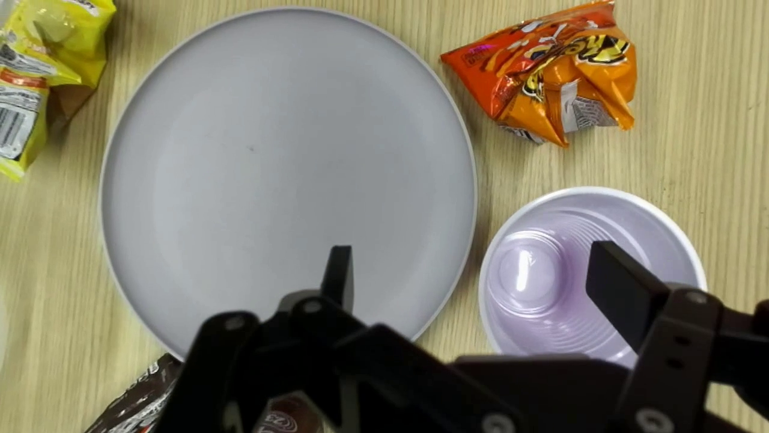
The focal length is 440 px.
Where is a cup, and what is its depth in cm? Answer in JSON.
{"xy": [529, 270], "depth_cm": 29.6}
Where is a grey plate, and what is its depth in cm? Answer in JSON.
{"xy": [289, 151], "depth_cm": 31.6}
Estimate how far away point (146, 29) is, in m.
0.34
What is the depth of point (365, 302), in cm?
30.3
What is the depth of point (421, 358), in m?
0.09
